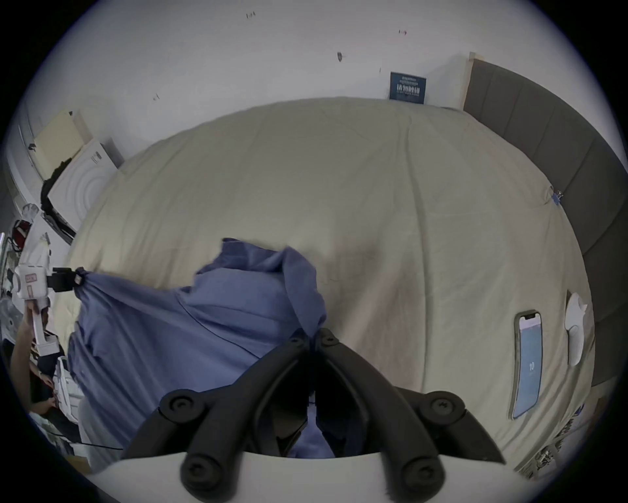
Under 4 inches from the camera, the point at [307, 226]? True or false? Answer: false
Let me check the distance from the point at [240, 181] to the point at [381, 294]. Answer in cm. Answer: 28.2
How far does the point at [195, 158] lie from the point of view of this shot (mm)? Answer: 388
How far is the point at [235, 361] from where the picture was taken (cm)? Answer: 15.1
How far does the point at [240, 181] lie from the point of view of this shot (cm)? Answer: 29.4
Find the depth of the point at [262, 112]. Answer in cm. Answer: 51.9
